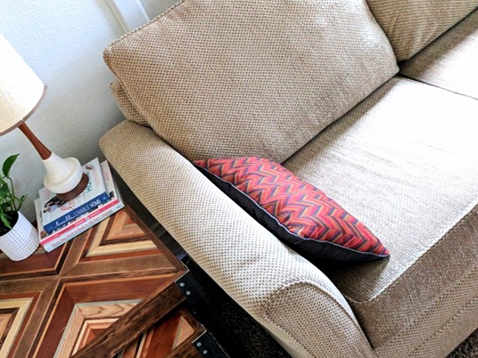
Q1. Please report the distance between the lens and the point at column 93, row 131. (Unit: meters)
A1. 2.296 meters.

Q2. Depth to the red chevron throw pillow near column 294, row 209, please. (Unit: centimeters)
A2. 171.5 centimeters.

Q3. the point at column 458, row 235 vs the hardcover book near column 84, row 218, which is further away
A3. The hardcover book near column 84, row 218.

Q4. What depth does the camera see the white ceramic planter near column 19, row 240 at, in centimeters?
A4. 199.6 centimeters.

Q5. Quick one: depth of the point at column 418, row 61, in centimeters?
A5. 217.1 centimeters.

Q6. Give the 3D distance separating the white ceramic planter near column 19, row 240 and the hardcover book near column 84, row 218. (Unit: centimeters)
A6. 17.2 centimeters.

